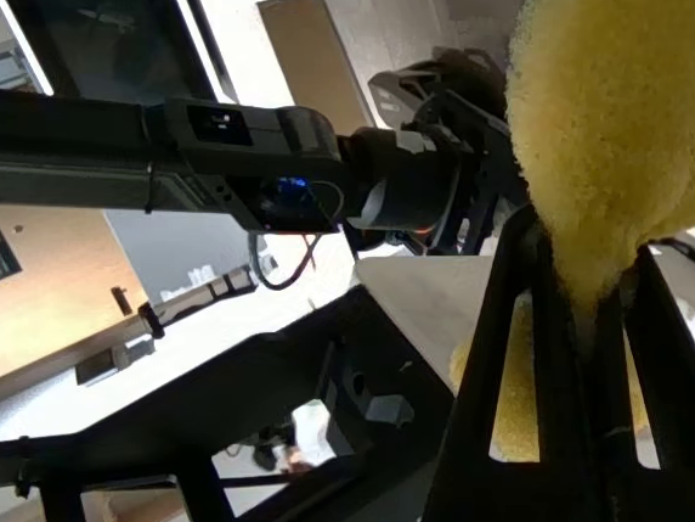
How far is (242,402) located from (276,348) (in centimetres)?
2.6

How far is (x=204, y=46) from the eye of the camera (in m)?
1.45

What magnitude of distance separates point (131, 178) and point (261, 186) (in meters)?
0.09

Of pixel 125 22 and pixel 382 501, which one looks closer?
pixel 382 501

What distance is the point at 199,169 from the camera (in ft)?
1.84

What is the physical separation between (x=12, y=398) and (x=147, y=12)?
2497 millimetres

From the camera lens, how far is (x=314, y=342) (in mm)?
331

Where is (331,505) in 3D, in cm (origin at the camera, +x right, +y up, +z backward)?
(-0.5, -8.2, -27.2)

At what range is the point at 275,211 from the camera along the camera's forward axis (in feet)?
2.00

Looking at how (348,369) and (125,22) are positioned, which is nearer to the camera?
(348,369)

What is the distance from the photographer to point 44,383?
11.492 ft

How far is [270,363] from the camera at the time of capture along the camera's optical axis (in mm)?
328

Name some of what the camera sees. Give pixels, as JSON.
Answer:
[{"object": "sponge", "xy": [687, 51]}]

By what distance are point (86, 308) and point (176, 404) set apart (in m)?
3.32

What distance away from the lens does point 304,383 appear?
1.100 ft

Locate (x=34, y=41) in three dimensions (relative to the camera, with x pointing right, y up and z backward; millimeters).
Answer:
(-494, 354, -1376)

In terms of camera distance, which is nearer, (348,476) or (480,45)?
(348,476)

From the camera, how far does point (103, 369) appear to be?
3.56 meters
